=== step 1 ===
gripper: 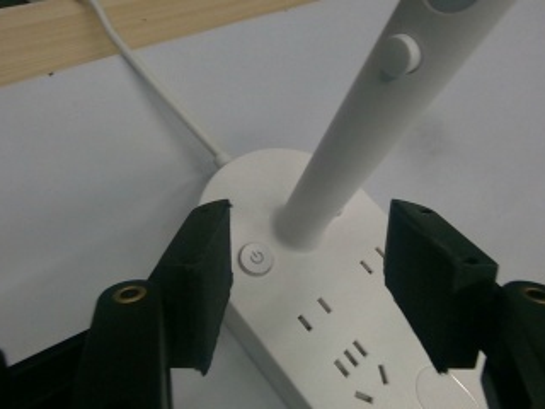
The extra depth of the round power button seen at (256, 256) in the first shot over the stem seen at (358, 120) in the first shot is 63 millimetres.
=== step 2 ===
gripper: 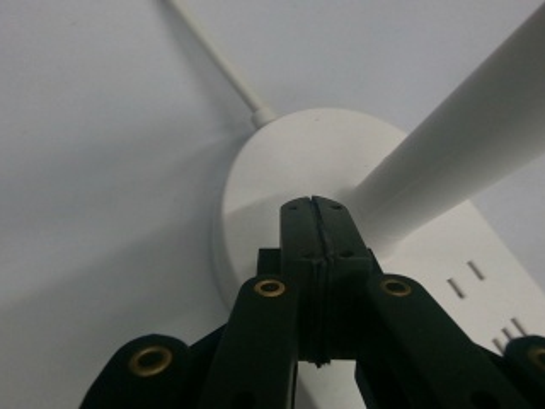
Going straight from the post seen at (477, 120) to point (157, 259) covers 111 millimetres.
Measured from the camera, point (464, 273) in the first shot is 71 millimetres away.
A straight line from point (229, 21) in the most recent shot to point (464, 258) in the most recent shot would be 160 millimetres long.
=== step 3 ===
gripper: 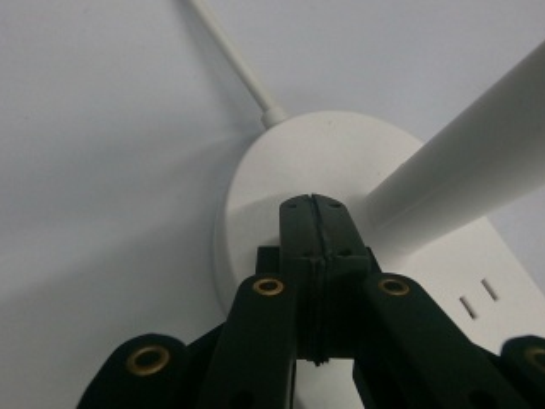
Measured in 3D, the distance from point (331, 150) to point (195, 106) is 65 millimetres.
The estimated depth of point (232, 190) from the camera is 115 millimetres.
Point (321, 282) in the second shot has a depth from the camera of 74 millimetres.
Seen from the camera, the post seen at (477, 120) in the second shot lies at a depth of 71 millimetres.
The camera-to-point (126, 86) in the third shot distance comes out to 154 millimetres.
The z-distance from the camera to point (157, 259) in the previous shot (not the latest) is 136 millimetres.
